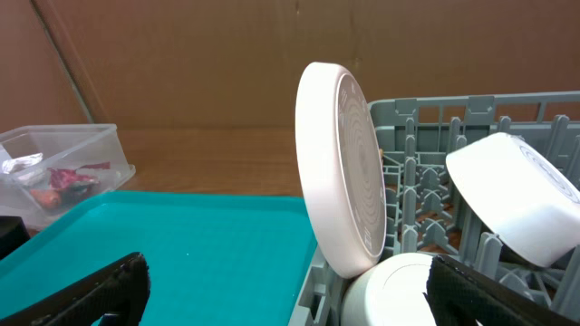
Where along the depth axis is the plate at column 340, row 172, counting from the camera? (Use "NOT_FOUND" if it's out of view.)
184 mm

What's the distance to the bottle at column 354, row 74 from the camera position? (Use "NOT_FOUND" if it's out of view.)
NOT_FOUND

